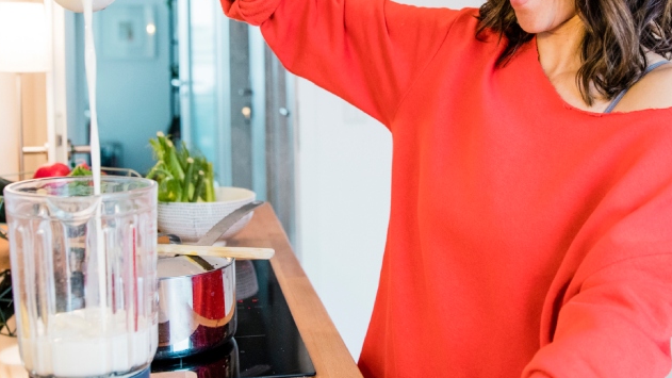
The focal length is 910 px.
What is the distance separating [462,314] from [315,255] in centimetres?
221

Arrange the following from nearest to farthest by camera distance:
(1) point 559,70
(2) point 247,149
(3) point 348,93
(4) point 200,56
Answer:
1. (1) point 559,70
2. (3) point 348,93
3. (2) point 247,149
4. (4) point 200,56

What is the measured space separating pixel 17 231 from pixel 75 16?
3.04m

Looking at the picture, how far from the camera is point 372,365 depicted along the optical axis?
1303mm

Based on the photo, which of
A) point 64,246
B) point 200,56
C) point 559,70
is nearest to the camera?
point 64,246

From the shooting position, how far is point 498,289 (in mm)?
1073

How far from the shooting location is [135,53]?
574 centimetres

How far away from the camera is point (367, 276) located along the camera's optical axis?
11.0ft

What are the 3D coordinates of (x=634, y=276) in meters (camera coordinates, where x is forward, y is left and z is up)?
(0.80, -0.26, -0.08)

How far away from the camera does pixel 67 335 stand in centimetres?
84

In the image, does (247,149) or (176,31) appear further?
(176,31)

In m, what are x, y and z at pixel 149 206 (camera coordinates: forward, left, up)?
(0.89, 0.18, -0.02)

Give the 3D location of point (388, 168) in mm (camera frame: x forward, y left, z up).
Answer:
(3306, -191, 74)

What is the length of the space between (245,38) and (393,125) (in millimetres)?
2508

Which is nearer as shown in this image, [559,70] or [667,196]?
[667,196]

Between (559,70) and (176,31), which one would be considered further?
(176,31)

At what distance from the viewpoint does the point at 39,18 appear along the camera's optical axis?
2.09 meters

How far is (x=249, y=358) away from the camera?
1.19 metres

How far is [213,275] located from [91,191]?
306 mm

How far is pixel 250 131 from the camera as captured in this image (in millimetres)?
3803

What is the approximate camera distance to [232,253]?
4.29 ft

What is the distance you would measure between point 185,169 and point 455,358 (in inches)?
36.8

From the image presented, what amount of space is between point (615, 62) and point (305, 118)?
2.27 meters
